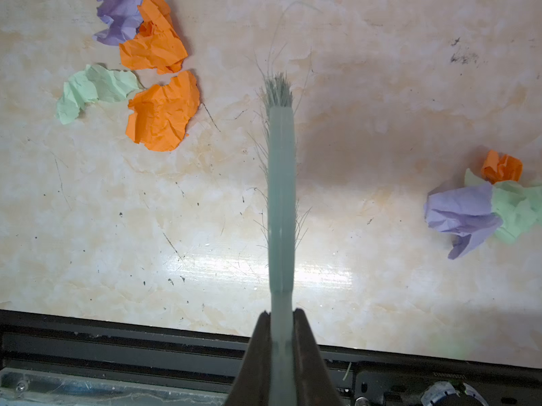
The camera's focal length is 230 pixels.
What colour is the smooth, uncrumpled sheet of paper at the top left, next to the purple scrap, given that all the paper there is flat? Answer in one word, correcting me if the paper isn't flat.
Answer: Crumpled
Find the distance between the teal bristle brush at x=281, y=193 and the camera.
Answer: 76 mm
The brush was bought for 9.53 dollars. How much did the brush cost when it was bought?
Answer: The brush cost 9.53 dollars.
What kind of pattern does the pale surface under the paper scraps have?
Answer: Faint marble-like mottling
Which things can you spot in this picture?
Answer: There are crumpled scraps of paper, a long pale green brush, dark bits of debris, a light mottled surface and a black frame along the bottom.
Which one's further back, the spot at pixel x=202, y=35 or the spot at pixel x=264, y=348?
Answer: the spot at pixel x=202, y=35
